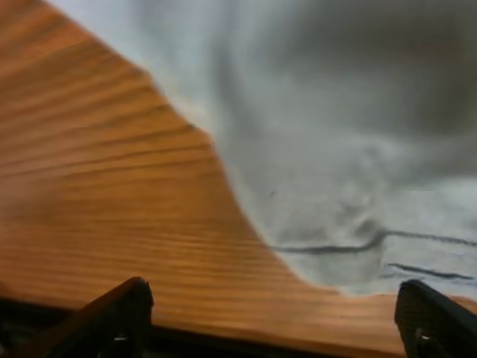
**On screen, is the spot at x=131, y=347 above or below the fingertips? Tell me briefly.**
The spot at x=131, y=347 appears below the fingertips in the image.

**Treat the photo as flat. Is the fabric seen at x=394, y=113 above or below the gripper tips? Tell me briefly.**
The fabric seen at x=394, y=113 appears above the gripper tips in the photo.

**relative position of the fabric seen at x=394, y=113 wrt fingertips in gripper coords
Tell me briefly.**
4.1cm to the right, 4.5cm up and 3.7cm forward from the fingertips.

